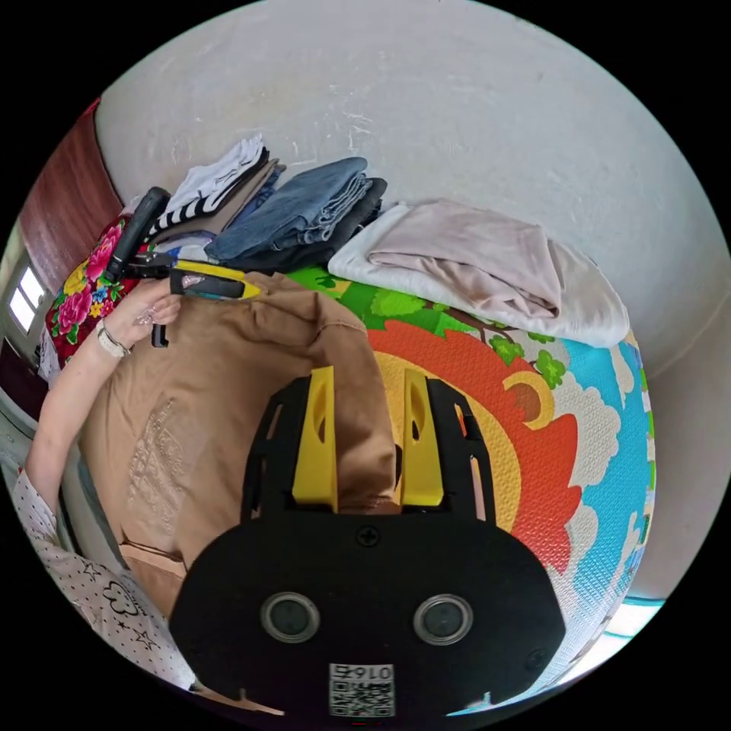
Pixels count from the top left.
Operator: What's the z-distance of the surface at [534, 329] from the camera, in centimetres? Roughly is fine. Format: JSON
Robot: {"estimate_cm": 25}
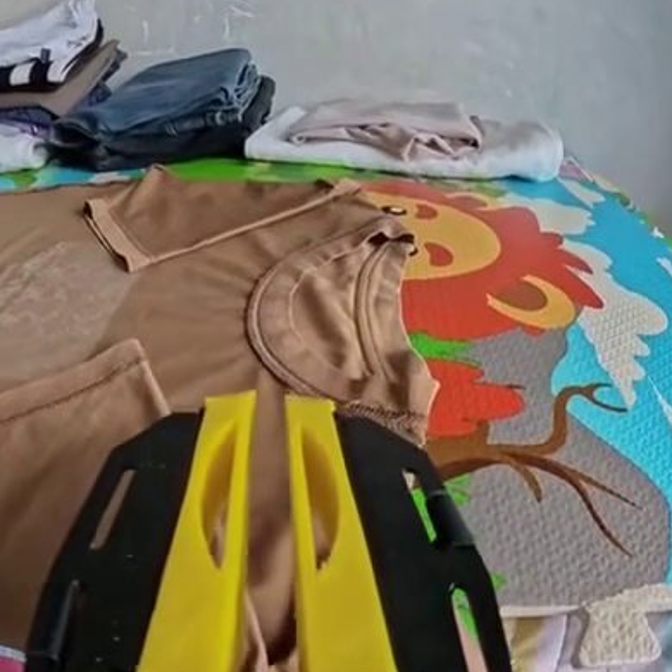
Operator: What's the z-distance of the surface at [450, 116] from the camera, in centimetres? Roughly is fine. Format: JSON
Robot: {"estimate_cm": 79}
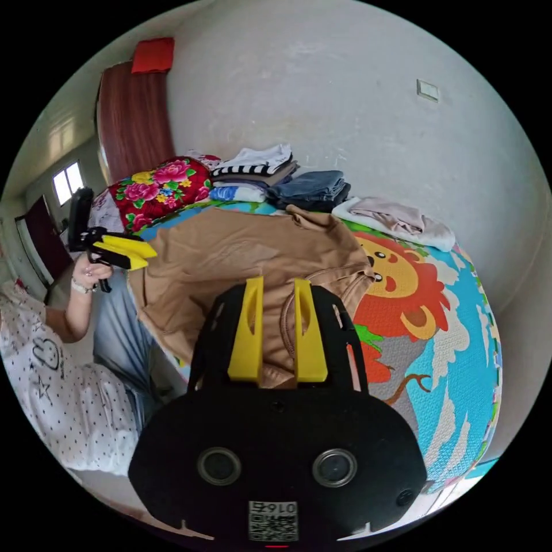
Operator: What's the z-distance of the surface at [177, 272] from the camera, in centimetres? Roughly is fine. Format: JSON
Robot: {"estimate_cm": 40}
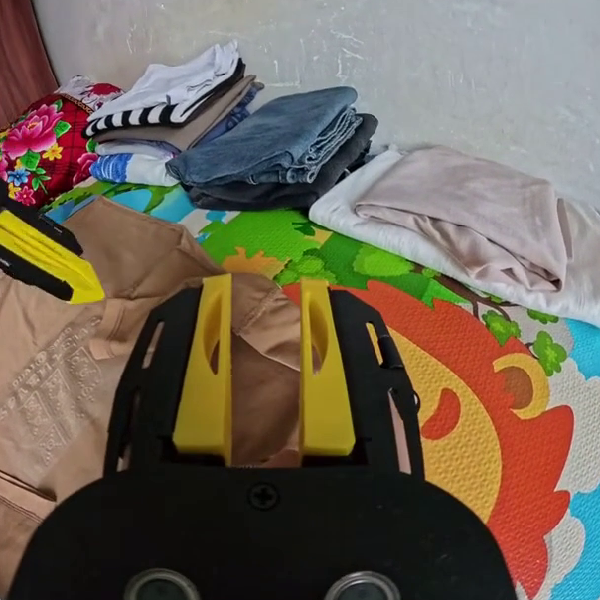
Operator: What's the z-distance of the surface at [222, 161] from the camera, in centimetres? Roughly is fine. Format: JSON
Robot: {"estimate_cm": 43}
